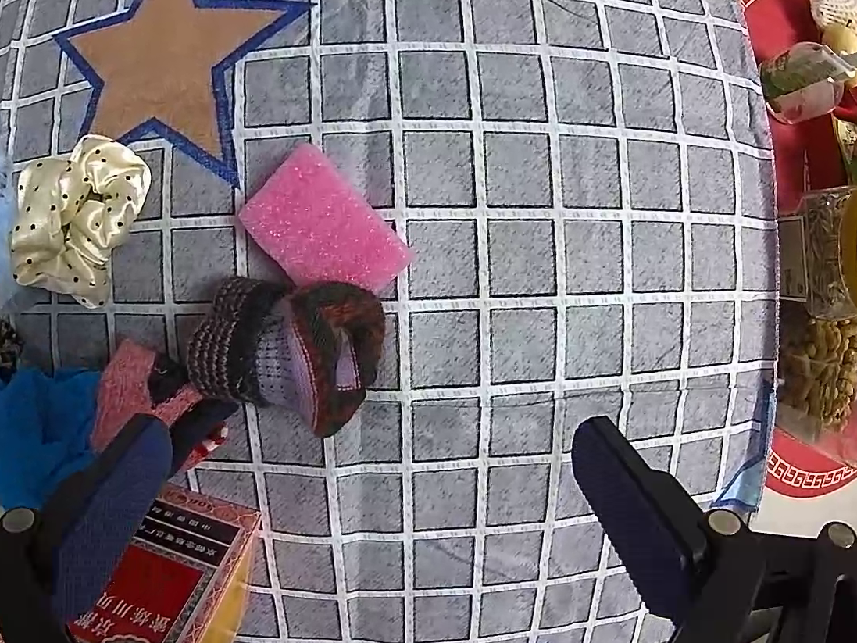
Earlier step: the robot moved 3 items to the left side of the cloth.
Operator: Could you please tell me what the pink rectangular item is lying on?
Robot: A grey and white checked cloth
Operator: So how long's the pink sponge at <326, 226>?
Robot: 72 millimeters
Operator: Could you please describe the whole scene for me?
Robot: Two dark gripper fingers reach in over a cloth-covered surface, where a pink sponge lies next to a rolled-up knitted item. To the left are a dotted cream scrunchie, some colourful fabric items and a red box with Chinese writing. Along the right edge, clear containers of food sit on a red surface.
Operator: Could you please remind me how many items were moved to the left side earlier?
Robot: 3 items
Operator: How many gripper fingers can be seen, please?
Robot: Two
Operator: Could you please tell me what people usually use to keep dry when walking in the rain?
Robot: An umbrella or a raincoat
